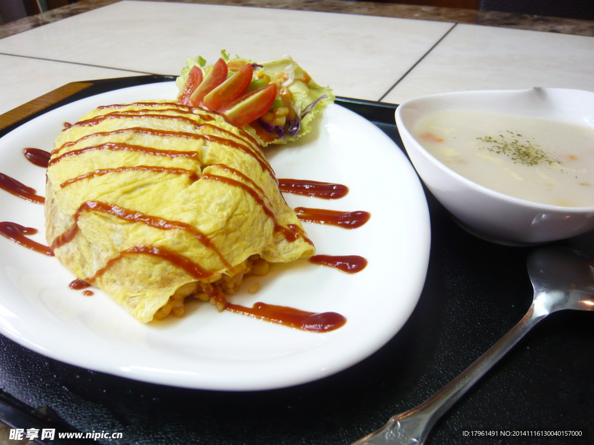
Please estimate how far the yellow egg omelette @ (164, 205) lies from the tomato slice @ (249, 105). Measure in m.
0.140 m
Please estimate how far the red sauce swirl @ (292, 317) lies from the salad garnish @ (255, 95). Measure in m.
0.187 m
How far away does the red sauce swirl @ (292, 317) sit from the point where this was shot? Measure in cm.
27.8 cm
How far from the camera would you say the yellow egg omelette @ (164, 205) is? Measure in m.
0.286 m
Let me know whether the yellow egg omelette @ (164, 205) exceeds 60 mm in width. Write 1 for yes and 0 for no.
1
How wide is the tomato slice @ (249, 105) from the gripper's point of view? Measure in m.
0.019 m
